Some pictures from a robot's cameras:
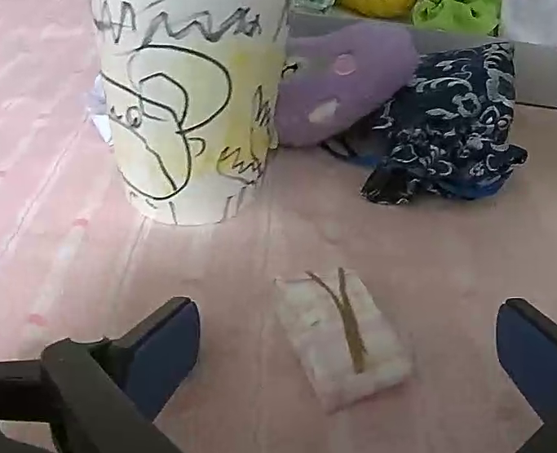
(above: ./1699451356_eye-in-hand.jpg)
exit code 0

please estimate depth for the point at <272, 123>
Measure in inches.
about 8.3 inches
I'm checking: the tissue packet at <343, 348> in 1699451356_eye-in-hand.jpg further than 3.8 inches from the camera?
yes
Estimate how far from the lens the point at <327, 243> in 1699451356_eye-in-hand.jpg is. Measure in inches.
about 8.1 inches
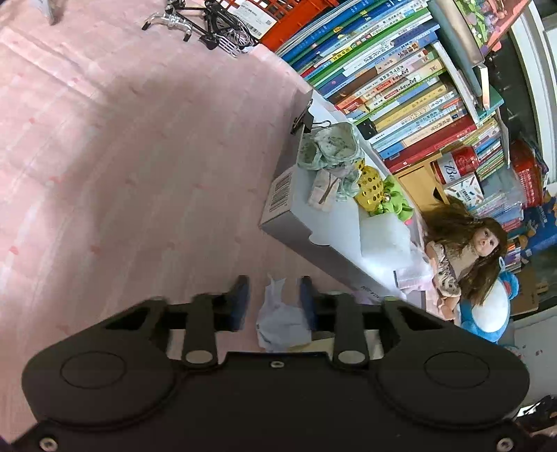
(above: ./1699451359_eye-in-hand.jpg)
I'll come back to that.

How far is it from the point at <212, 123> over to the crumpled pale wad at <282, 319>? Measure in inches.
about 6.8 inches
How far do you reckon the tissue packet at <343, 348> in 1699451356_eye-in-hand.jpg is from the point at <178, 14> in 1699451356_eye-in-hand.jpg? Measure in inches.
about 4.0 inches
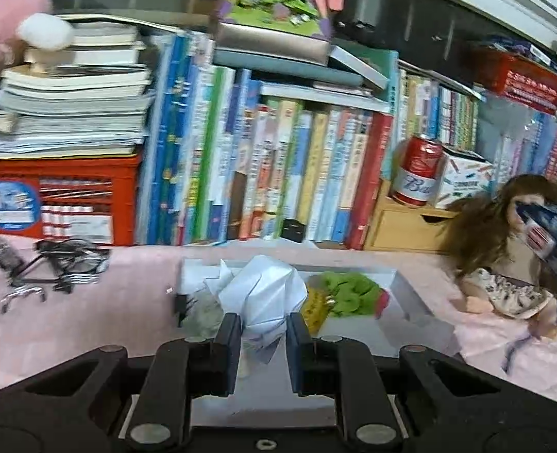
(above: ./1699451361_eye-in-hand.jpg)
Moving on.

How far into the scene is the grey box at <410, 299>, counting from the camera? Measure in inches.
about 19.0 inches
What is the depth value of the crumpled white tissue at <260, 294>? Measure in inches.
about 6.2 inches
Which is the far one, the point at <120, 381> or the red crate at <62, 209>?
the red crate at <62, 209>
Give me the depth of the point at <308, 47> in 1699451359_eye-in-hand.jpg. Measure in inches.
about 13.6 inches
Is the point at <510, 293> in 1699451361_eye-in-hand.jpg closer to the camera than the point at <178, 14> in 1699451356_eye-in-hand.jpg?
no
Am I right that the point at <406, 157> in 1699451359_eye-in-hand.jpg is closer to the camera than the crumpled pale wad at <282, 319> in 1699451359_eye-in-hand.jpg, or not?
no
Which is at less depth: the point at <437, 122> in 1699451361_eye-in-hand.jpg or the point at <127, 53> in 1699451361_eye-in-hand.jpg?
the point at <127, 53> in 1699451361_eye-in-hand.jpg
